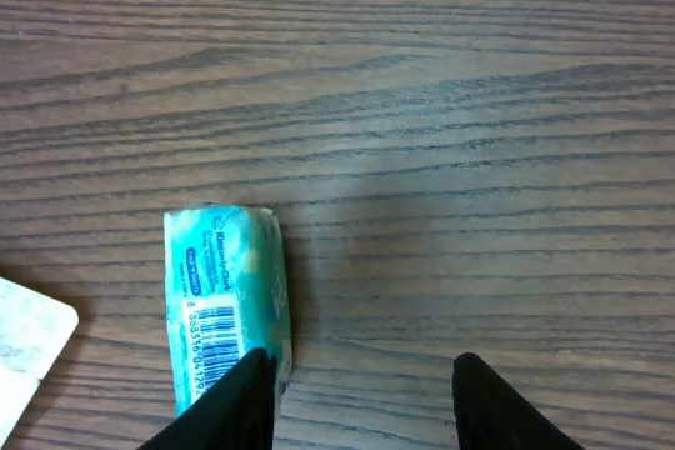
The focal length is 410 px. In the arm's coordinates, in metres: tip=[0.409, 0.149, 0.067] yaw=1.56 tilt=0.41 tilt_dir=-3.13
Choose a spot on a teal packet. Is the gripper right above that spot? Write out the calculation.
Teal packet: at (224, 251)
Where the gripper would land: (377, 303)
Offset right in the picture ≈ -0.045 m
Offset up in the picture ≈ 0.026 m
Picture right, in the arm's axes = (cos(yaw), sin(yaw)) = (cos(1.56), sin(1.56)) = (0.011, 1.000)
Picture up, in the arm's axes = (-sin(yaw), cos(yaw)) = (-1.000, 0.011)
Move = offset right * picture right + offset up * picture up = -0.045 * (0.011, 1.000) + 0.026 * (-1.000, 0.011) = (-0.026, -0.045) m
Goal = tip + move = (0.409, 0.149) + (-0.026, -0.045) = (0.383, 0.104) m
Length of the move = sqrt((-0.026)^2 + (-0.045)^2) = 0.052 m
Lined up (within 0.02 m)? 0.052 >= 0.02, so no
